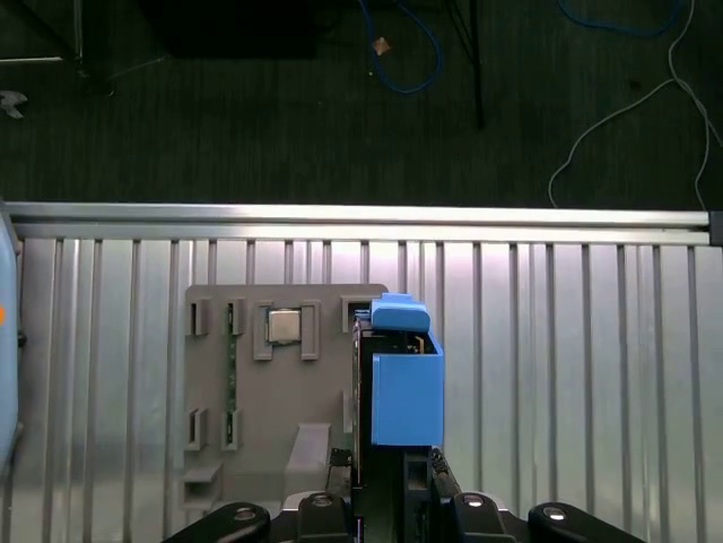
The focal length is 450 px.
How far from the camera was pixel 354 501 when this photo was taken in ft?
0.423

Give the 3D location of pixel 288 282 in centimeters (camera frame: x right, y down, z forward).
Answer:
(-7.6, 0.6, 46.3)

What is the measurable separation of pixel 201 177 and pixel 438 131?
0.702 meters

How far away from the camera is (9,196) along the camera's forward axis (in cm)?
125.8

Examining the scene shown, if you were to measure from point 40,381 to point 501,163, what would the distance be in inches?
48.11

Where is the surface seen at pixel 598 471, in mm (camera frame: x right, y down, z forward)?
(249, 204, 465)

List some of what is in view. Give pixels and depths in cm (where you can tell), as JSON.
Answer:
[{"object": "blue cable", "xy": [438, 53]}, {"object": "white cable", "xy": [616, 113]}, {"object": "dark carpeted floor", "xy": [226, 125], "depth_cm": 129.1}]

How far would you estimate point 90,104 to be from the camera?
128.0 centimetres

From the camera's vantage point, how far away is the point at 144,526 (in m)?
0.445

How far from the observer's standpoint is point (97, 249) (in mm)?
461

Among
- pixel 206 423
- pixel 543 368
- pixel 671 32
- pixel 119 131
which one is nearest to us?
pixel 206 423

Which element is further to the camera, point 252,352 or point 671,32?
point 671,32

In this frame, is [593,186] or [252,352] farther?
[593,186]

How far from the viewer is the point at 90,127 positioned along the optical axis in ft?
4.189

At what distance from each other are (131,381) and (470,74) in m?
1.262

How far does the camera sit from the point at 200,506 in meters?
0.406

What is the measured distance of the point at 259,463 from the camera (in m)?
0.445

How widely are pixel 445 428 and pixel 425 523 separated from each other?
35.7 cm
